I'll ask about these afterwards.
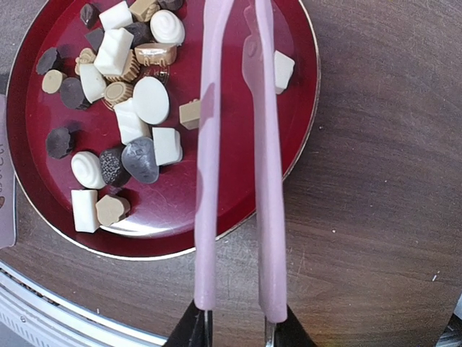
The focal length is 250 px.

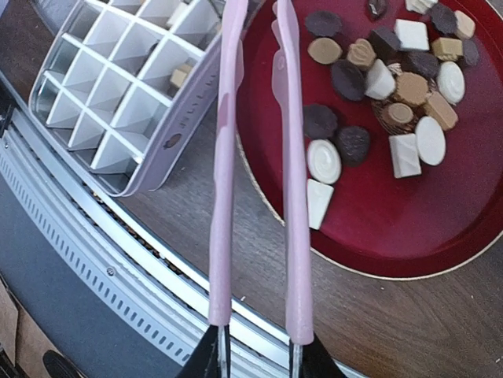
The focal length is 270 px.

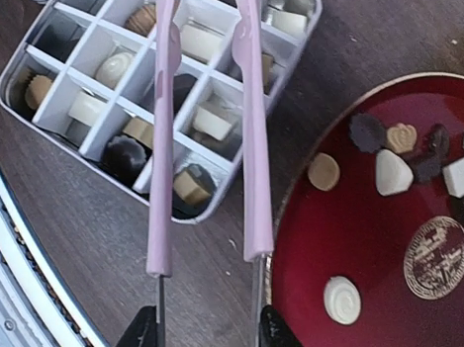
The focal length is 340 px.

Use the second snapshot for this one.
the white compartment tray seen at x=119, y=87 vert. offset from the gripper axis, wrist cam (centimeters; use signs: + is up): +8.5
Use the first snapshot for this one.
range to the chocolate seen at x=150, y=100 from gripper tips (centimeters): 14.8
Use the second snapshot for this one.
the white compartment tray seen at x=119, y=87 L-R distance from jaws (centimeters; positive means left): +13.5
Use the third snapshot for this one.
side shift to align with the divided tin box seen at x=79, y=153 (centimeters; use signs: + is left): +8.2
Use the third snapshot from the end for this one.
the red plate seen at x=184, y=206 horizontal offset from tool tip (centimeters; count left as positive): +4.2
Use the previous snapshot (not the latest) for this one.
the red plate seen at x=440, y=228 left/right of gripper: right
